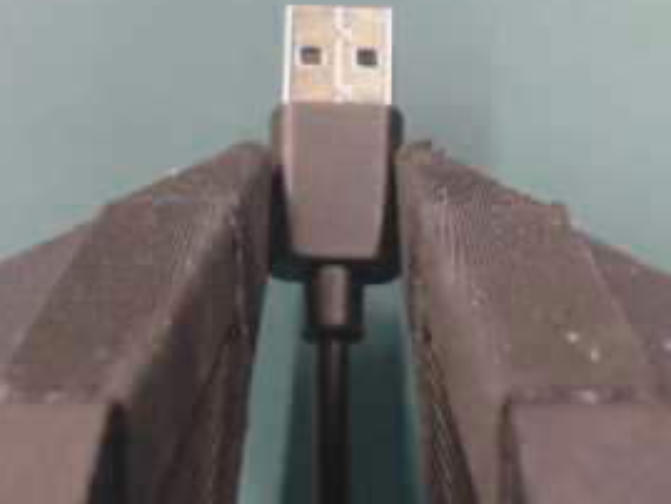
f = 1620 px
- camera-nearest of the spot at 300,250 and the spot at 86,390: the spot at 86,390
- the spot at 16,425 vs the spot at 298,492 nearer: the spot at 16,425
- real distance the spot at 298,492 to the spot at 11,230: 4.3cm
- 3D distance between the spot at 86,390 and the spot at 345,253: 7.7cm
- the spot at 11,230 depth value: 17.8cm
